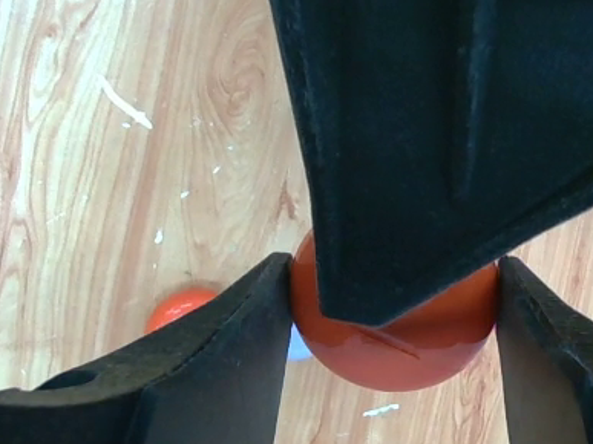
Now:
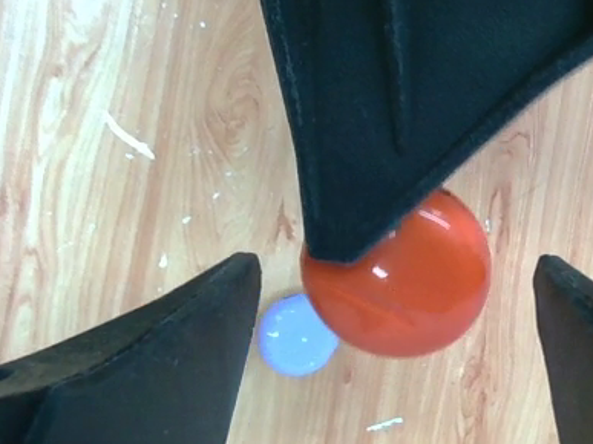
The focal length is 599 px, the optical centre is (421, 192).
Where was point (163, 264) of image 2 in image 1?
[158, 239]
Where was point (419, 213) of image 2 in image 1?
moved
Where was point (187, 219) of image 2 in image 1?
[185, 194]
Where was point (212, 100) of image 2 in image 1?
[215, 69]
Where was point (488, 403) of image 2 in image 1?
[486, 391]
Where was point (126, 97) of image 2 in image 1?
[124, 62]
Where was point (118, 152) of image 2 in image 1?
[114, 120]
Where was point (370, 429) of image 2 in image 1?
[366, 414]
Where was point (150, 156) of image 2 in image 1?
[148, 126]
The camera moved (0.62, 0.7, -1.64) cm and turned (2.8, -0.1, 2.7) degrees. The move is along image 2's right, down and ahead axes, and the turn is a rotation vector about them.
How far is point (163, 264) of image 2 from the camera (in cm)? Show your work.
Same point in image 1: (158, 239)
Lens distortion: small
With the camera's turn undone = (158, 239) rotated by (-2.8, 0.1, -2.7) degrees = (161, 281)
Parallax in y = 281 − 264 = 17 px
Pixels from centre = 281 − 192 = 89 px
Depth = (focal length × move down − pixels from centre × move ahead) / parallax = (599 × 0.7 − 89 × (-1.64)) / 17 = (419.3 − (-145.96)) / 17 = 565.26 / 17 = 33.3 cm
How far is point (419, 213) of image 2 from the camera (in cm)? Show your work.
Same point in image 1: it moved, so can't triangulate
Depth by eye ≈ 14.2 cm
